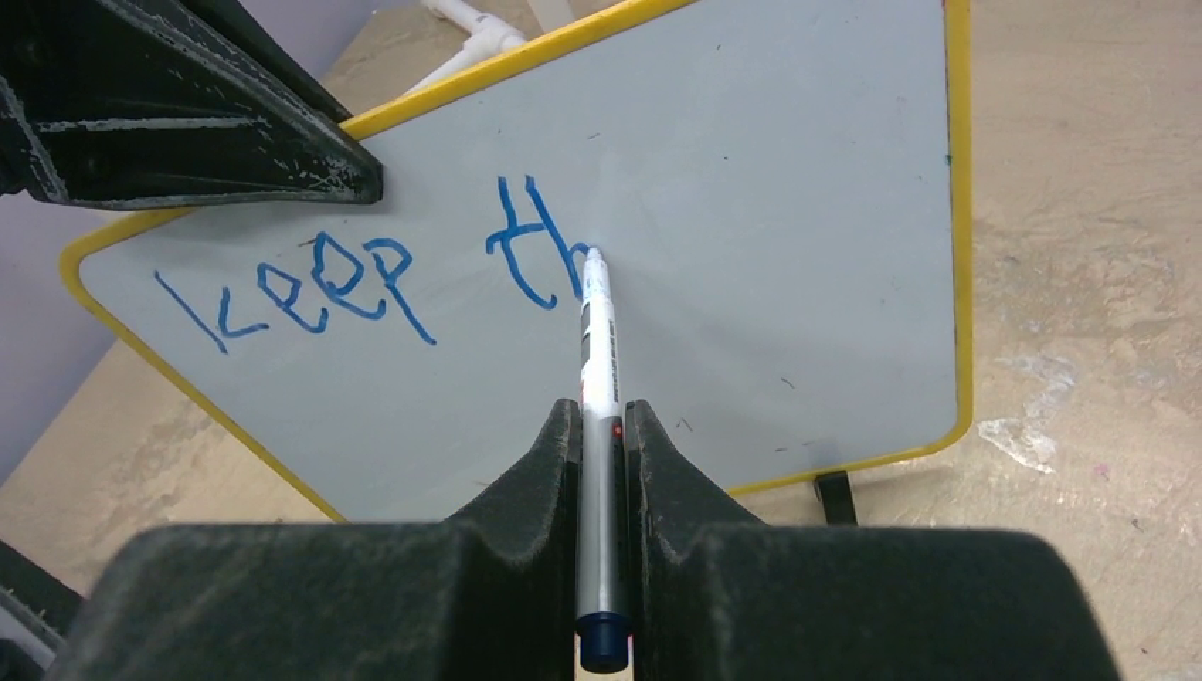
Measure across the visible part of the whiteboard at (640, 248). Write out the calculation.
Real size ≈ 30.8 cm
Edges: (84, 303), (967, 217)
Apparent size = √((967 - 84)² + (303 - 217)²) = 887 px
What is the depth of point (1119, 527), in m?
0.242
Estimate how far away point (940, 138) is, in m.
0.179
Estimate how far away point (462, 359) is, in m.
0.236
